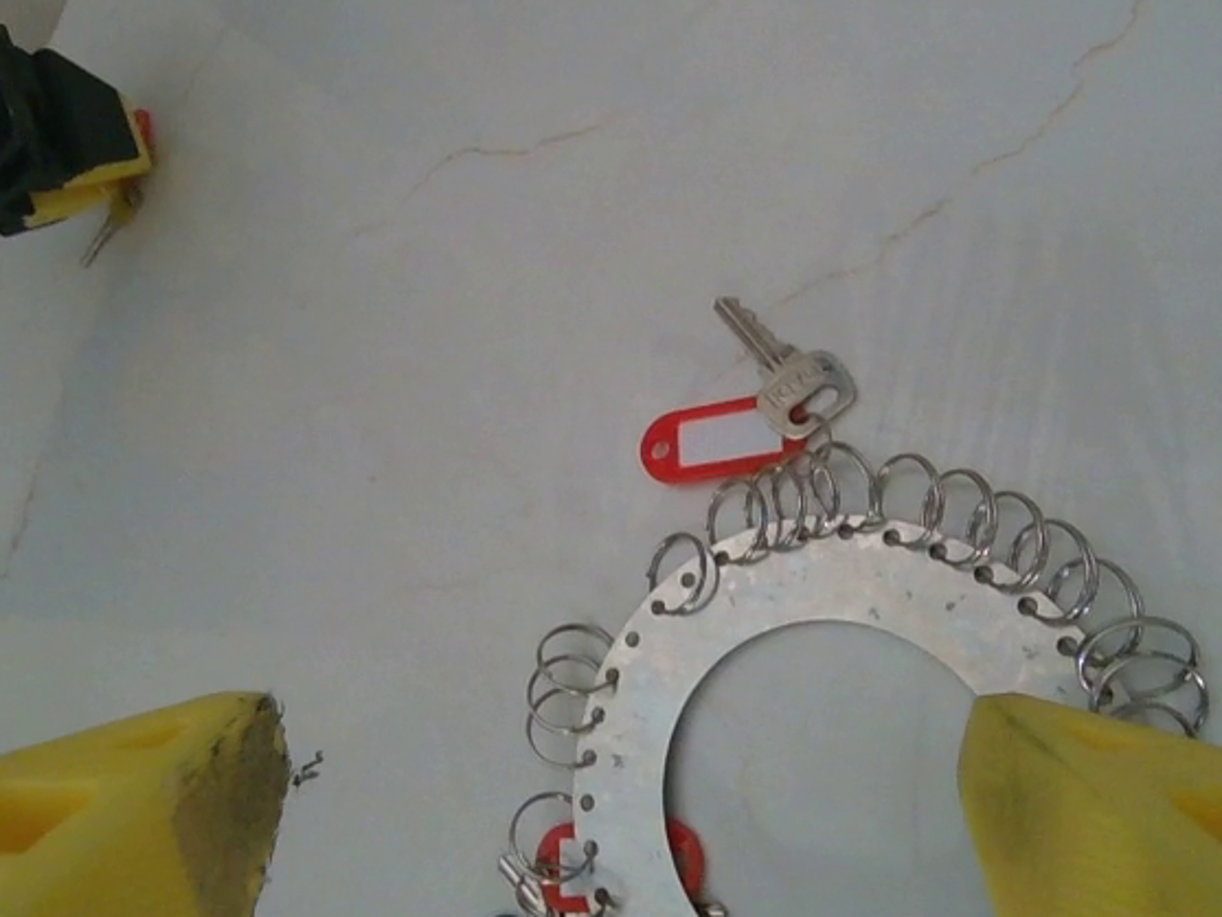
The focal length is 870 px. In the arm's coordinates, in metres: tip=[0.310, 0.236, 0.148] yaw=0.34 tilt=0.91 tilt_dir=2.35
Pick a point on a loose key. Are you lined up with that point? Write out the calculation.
Loose key: pixel (775, 365)
Spot straight below the gripper: (887, 727)
Gap right in the picture ≈ -0.021 m
Gap up in the picture ≈ 0.097 m
Picture right, in the arm's axes = (cos(yaw), sin(yaw)) = (cos(0.34), sin(0.34)) = (0.943, 0.333)
Picture up, in the arm's axes = (-sin(yaw), cos(yaw)) = (-0.333, 0.943)
Move = gap right × picture right + gap up × picture up = -0.021 × (0.943, 0.333) + 0.097 × (-0.333, 0.943) = (-0.052, 0.084) m
Target = tip + move = (0.310, 0.236) + (-0.052, 0.084) = (0.258, 0.320) m
Length of the move = √((-0.052)² + 0.084²) = 0.099 m
Lined up (within 0.02 m)? 0.099 ≥ 0.02, so no
